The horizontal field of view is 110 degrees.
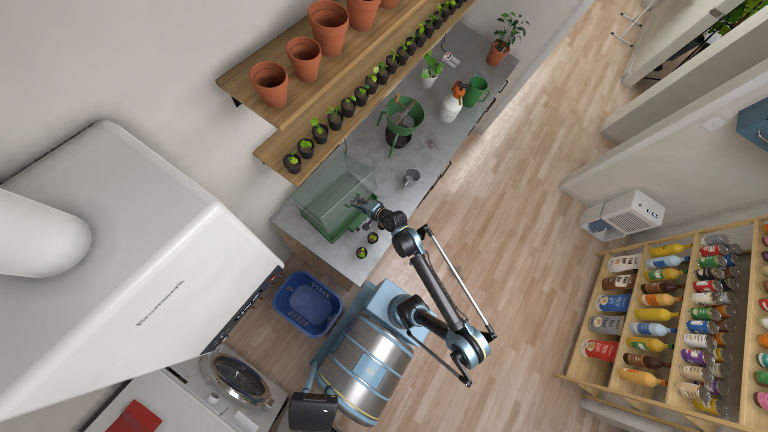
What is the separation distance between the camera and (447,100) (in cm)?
170.2

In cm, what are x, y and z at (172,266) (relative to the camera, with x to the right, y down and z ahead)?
(-36.4, 8.7, 46.5)

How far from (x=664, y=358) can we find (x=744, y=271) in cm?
78.9

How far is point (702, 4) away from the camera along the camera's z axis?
309.5 centimetres

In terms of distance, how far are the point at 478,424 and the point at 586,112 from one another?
370.2 cm

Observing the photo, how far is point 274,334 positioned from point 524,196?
8.736 feet

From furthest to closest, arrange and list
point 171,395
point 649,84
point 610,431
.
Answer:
point 649,84 > point 610,431 > point 171,395

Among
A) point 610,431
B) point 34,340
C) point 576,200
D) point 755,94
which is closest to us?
point 34,340

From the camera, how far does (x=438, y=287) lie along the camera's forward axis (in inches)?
39.85

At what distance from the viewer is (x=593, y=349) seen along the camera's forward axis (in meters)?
2.142

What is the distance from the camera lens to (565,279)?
2594mm

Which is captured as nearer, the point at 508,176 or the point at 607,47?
the point at 508,176

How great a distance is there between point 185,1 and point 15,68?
10.71 inches

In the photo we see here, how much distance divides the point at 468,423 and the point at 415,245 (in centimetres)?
183.9

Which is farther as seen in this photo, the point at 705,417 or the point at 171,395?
the point at 705,417

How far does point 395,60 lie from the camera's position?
1155mm

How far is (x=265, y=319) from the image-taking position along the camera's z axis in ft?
6.702

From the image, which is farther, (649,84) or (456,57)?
(649,84)

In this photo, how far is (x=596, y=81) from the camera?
366.9 cm

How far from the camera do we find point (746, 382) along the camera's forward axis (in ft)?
4.268

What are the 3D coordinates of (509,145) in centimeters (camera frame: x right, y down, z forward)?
(140.5, -78.9, 302.7)

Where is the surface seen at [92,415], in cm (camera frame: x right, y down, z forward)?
(-120.8, 82.7, 112.0)

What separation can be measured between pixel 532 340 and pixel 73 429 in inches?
111.24
